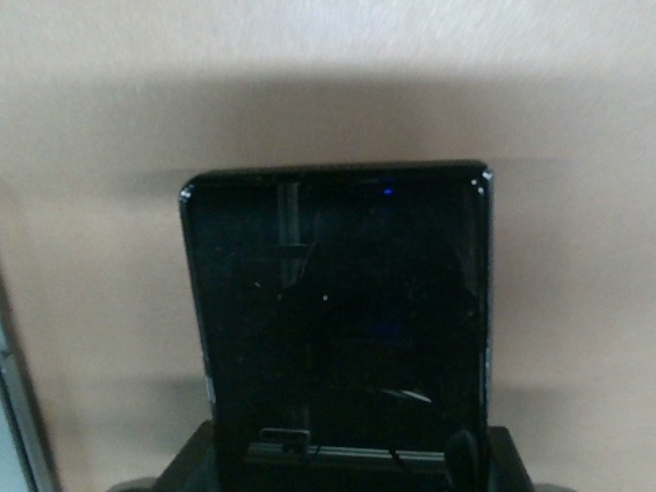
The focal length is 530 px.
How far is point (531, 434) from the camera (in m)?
0.161
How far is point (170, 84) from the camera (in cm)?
13.0
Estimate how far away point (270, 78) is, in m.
0.129
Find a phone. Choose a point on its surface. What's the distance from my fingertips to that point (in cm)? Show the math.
Where the fingertips would meet: at (360, 445), depth ≈ 16.4 cm
Phone: at (341, 277), depth ≈ 12.0 cm
Ahead = object depth − fingertip depth = 12.0 − 16.4 = -4.4 cm
Right of the fingertips ≈ -0.1 cm
Down from the fingertips ≈ -5.4 cm
Distance = √(ahead² + right² + down²) = √((-4.4)² + (-0.1)² + (-5.4)²) = 7.0 cm
